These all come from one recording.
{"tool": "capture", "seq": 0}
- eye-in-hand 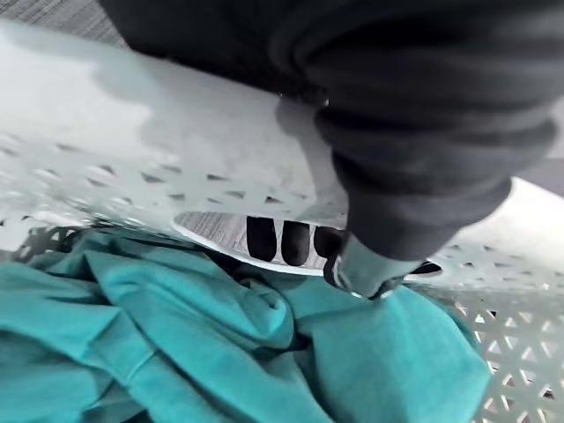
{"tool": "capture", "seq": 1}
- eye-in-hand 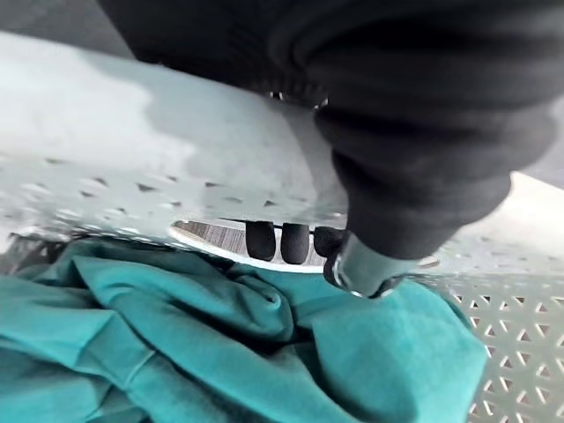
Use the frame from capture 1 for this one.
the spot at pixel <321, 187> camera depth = 3 inches
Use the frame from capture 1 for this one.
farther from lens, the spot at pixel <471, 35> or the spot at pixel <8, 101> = the spot at pixel <8, 101>
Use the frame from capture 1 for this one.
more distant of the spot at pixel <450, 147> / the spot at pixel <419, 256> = the spot at pixel <419, 256>
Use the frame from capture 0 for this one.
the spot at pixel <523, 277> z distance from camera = 4 inches
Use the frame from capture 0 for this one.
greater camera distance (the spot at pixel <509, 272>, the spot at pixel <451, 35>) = the spot at pixel <509, 272>
